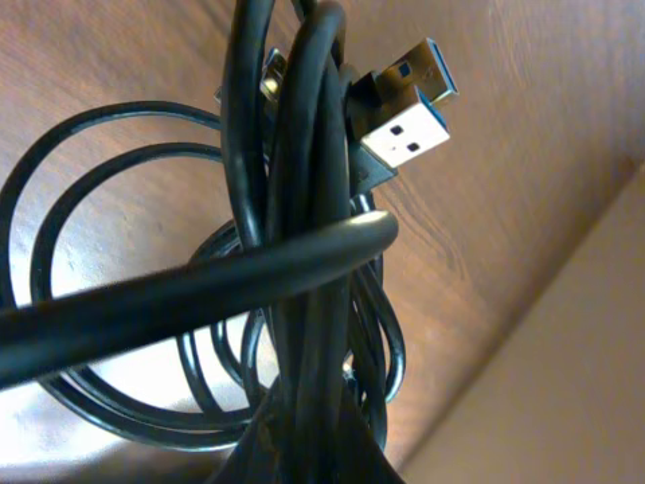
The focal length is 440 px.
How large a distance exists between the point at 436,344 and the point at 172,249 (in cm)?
47.6

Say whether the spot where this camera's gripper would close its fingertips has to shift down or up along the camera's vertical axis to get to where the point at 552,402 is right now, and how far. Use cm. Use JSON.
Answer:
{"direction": "down", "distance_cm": 26.5}

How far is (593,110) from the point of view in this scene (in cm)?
58.4

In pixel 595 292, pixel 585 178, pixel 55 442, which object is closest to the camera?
pixel 55 442

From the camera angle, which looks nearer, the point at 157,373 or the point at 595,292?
the point at 157,373

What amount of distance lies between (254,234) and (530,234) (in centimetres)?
66.7

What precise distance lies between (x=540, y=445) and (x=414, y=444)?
0.227 meters

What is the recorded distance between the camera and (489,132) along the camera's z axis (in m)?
0.448

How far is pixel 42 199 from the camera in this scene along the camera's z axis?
217 mm

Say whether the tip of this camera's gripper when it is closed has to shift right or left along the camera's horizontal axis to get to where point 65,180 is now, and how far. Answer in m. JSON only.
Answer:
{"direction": "left", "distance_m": 0.129}

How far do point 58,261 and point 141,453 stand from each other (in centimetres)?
20.7

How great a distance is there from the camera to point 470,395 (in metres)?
0.870

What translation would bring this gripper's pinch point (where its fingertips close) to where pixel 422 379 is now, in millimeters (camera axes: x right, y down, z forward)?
(160, 184, 595)

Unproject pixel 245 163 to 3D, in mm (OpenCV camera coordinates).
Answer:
(-15, -15, 83)

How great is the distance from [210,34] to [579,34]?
42.1cm

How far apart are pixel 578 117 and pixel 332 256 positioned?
0.620 m

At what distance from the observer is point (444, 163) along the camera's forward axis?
1.387 ft

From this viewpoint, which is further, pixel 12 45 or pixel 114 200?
pixel 114 200

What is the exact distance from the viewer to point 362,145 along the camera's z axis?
10.7cm

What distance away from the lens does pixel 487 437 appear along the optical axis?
0.834 m

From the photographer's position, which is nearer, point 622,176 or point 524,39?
point 524,39

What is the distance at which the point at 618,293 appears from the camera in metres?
0.821

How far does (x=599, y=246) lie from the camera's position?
0.861 metres

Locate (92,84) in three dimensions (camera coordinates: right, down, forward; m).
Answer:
(-0.110, -0.075, 0.205)

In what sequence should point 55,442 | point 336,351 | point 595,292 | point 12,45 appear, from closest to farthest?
point 336,351
point 12,45
point 55,442
point 595,292

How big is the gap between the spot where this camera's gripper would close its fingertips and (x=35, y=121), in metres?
0.188

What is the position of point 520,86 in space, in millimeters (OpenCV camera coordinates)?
(201, -157, 442)
